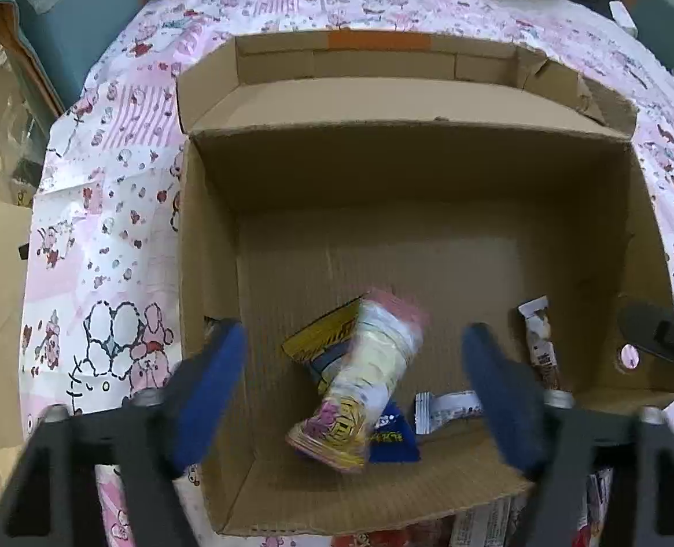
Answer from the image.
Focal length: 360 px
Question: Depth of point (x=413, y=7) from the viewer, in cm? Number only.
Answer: 51.1

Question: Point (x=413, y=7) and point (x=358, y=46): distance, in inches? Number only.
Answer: 15.2

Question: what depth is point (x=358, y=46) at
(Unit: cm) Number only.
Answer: 27.6

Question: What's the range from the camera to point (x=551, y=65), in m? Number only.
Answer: 0.240

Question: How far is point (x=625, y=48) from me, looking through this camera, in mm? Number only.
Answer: 562

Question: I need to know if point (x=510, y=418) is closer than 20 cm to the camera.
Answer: Yes.

